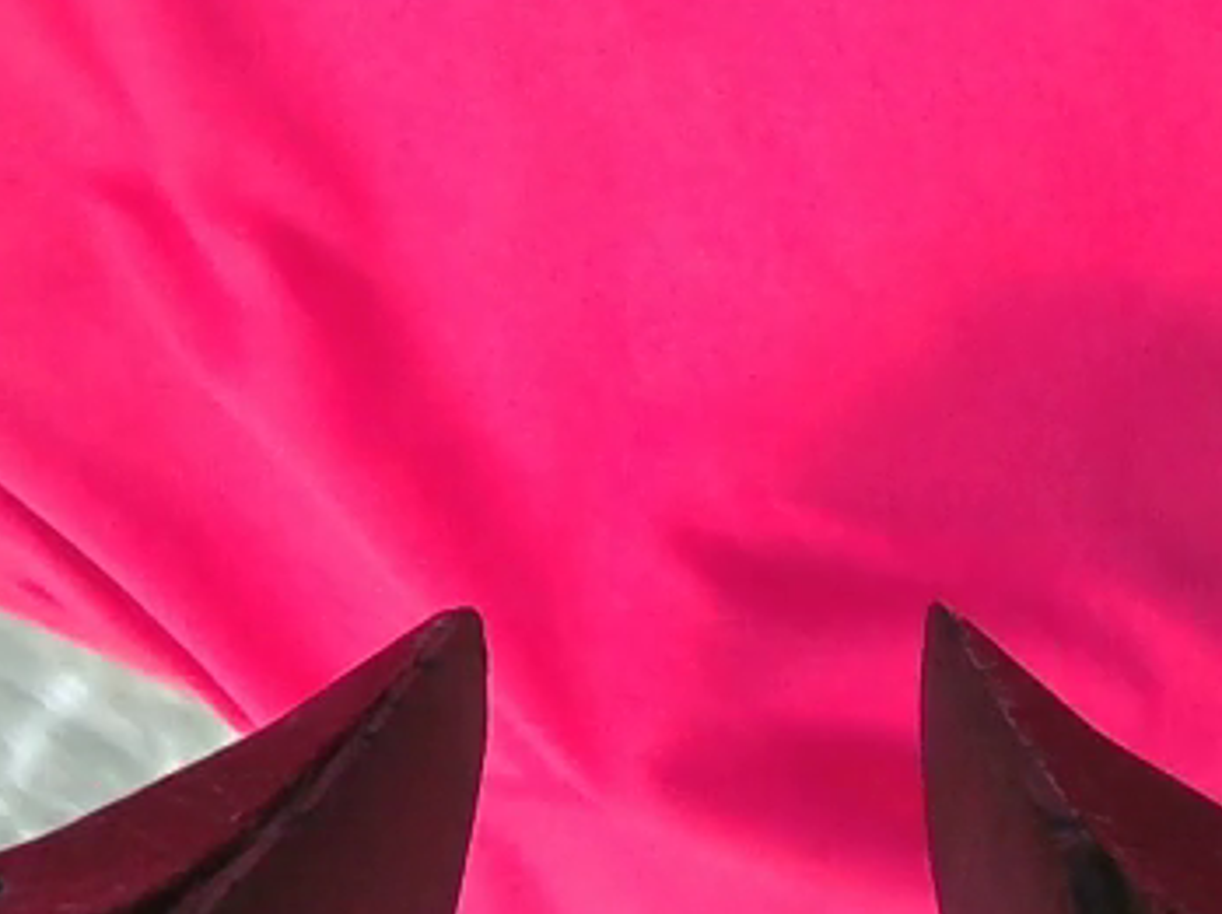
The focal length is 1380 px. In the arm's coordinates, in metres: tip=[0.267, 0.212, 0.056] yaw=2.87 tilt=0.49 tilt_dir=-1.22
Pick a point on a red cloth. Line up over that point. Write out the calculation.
Red cloth: pixel (691, 162)
Spot straight below the gripper: (807, 466)
Gap right in the picture ≈ -0.016 m
Gap up in the picture ≈ 0.041 m
Picture right, in the arm's axes = (cos(yaw), sin(yaw)) = (cos(2.87), sin(2.87)) = (-0.963, 0.268)
Picture up, in the arm's axes = (-sin(yaw), cos(yaw)) = (-0.268, -0.963)
Move = gap right × picture right + gap up × picture up = -0.016 × (-0.963, 0.268) + 0.041 × (-0.268, -0.963) = (0.004, -0.044) m
Goal = tip + move = (0.267, 0.212) + (0.004, -0.044) = (0.271, 0.168) m
Distance to move = √(0.004² + (-0.044)²) = 0.044 m
Lined up before the move (within 0.02 m)? 0.044 ≥ 0.02, so no
